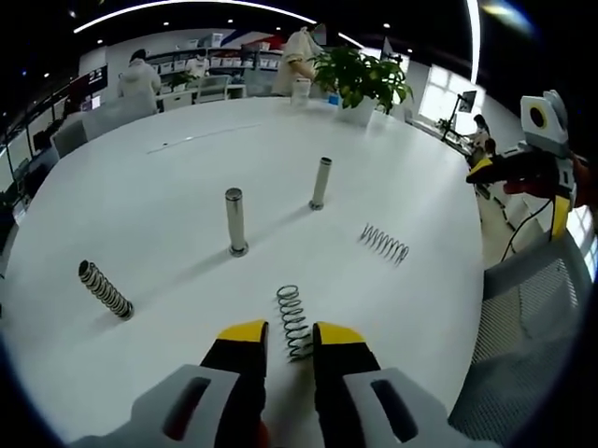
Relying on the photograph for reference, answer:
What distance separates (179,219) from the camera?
0.181 m

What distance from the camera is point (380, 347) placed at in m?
0.116

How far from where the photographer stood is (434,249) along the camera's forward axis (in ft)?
0.658

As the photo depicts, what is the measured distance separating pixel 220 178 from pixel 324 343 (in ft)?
0.766

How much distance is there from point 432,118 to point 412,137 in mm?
4824

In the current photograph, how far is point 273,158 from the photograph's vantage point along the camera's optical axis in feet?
1.009

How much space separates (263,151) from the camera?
0.324 meters

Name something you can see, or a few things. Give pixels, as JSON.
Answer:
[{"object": "fitted spring", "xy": [106, 290]}]

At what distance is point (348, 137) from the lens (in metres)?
0.482

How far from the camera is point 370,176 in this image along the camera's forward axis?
311mm

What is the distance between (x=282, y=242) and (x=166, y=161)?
0.265m

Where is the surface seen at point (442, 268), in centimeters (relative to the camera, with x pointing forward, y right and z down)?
(18.0, 17.1, 4.1)

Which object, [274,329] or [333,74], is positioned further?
[333,74]

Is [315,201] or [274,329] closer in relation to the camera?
[274,329]

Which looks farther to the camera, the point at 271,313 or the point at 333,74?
the point at 333,74

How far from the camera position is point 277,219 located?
7.87 inches

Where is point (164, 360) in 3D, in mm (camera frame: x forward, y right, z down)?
(89, -85, 84)

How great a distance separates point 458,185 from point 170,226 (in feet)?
2.188
